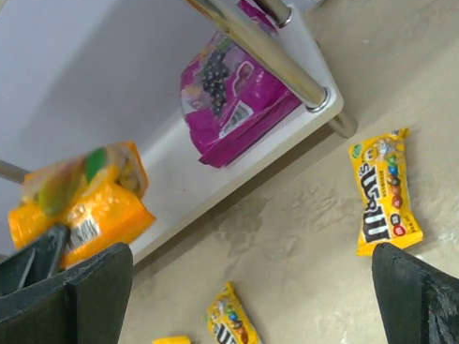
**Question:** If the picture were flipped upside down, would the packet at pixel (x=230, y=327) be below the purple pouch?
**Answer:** no

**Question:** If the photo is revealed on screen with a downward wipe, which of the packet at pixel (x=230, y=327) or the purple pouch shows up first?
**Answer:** the purple pouch

